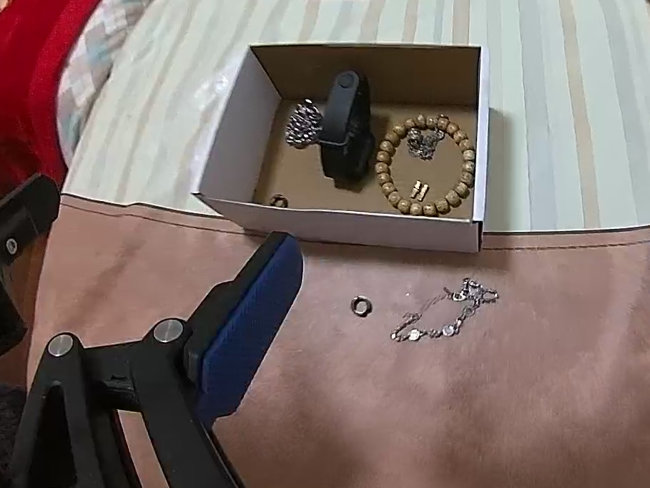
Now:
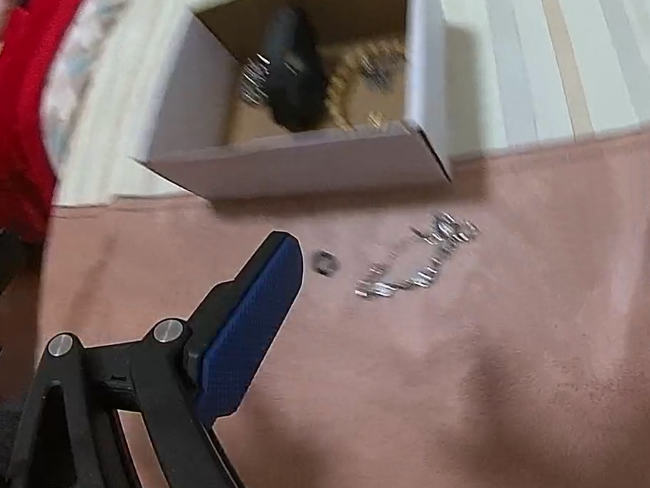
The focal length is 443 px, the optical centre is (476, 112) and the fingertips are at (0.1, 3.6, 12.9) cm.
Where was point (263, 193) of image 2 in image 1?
[303, 235]
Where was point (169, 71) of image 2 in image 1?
[223, 104]
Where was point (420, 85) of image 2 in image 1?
[482, 180]
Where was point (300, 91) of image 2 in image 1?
[351, 148]
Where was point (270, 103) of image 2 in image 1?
[321, 155]
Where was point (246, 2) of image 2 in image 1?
[305, 48]
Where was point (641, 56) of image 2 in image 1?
[648, 166]
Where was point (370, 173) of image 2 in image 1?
[417, 240]
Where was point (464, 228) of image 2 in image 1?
[486, 293]
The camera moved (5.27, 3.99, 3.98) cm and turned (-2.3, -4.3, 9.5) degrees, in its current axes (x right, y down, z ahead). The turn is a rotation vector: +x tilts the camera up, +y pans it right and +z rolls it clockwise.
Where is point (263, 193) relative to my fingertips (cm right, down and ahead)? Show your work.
Same point in image 1: (303, 235)
Lens distortion: too large to triangulate
Estimated depth: about 25.2 cm
Right of the camera: about -13.4 cm
Down from the camera: about 5.1 cm
From the fingertips = (right, down, depth) - fingertips = (-13.4, 5.1, 25.2) - (0.1, 3.6, 12.9) = (-13.5, 1.5, 12.3) cm
If I closed now, would that point be between the fingertips? no
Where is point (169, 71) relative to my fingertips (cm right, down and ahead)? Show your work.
Same point in image 1: (223, 104)
Lens distortion: too large to triangulate
Estimated depth: about 23.8 cm
Right of the camera: about -20.2 cm
Down from the camera: about -2.7 cm
From the fingertips = (right, down, depth) - fingertips = (-20.2, -2.7, 23.8) - (0.1, 3.6, 12.9) = (-20.3, -6.3, 10.9) cm
If I closed now, would that point be between the fingertips? no
